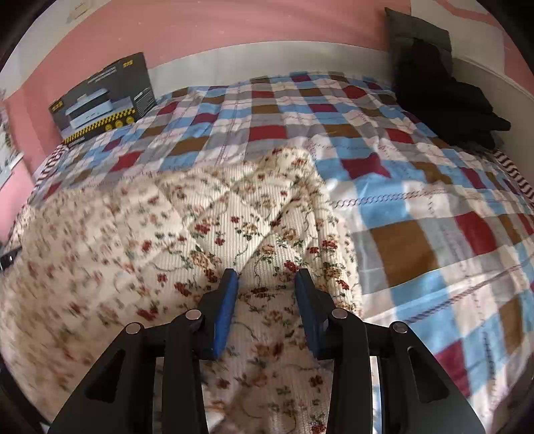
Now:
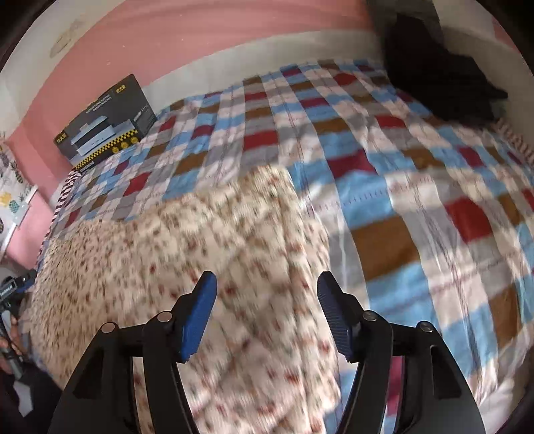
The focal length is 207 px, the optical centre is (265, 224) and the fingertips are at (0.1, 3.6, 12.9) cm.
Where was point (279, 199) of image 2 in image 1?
[306, 183]
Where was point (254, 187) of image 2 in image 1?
[276, 167]
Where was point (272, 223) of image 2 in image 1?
[301, 207]
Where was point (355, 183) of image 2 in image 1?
[372, 184]
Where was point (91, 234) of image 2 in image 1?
[69, 200]
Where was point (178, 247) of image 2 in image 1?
[182, 222]
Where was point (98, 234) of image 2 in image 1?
[76, 200]
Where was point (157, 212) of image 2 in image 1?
[154, 182]
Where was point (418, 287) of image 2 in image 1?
[439, 293]
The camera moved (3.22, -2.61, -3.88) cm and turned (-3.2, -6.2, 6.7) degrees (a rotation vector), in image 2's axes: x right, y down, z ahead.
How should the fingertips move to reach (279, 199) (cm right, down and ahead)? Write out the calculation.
In image 1: (306, 183)
Lens distortion: small
Without the rotation = (306, 183) rotated by (3.2, 6.2, -6.7) degrees = (325, 164)
Disparity in x = 325 - 279 = 46 px
Pixels from centre = 325 - 265 = 60 px
Depth = (focal length * move right - pixels from centre * move ahead) / disparity = (207 * 3.22 - 60 * (-3.88)) / 46 = (666.54 - (-232.8)) / 46 = 899.34 / 46 = 19.6 cm
Right of the camera = (x - centre x) * depth / focal length = (279 - 265) * 19.6 / 207 = 1.3 cm
Down from the camera = (y - centre y) * depth / focal length = (199 - 224) * 19.6 / 207 = -2.4 cm
Offset = (right, down, depth) - fingertips = (1.3, -2.4, 19.6) - (0.1, 3.6, 12.9) = (1.2, -6.0, 6.7) cm
Between the fingers? no
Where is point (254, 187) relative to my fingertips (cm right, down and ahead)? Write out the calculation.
In image 1: (276, 167)
Lens distortion: small
Without the rotation = (276, 167) rotated by (3.2, 6.2, -6.7) degrees = (291, 151)
Disparity in x = 291 - 254 = 37 px
Pixels from centre = 291 - 265 = 26 px
Depth = (focal length * move right - pixels from centre * move ahead) / disparity = (207 * 3.22 - 26 * (-3.88)) / 37 = (666.54 - (-100.88)) / 37 = 767.42 / 37 = 20.7 cm
Right of the camera = (x - centre x) * depth / focal length = (254 - 265) * 20.7 / 207 = -1.1 cm
Down from the camera = (y - centre y) * depth / focal length = (187 - 224) * 20.7 / 207 = -3.7 cm
Offset = (right, down, depth) - fingertips = (-1.1, -3.7, 20.7) - (0.1, 3.6, 12.9) = (-1.2, -7.3, 7.8) cm
Between the fingers? no
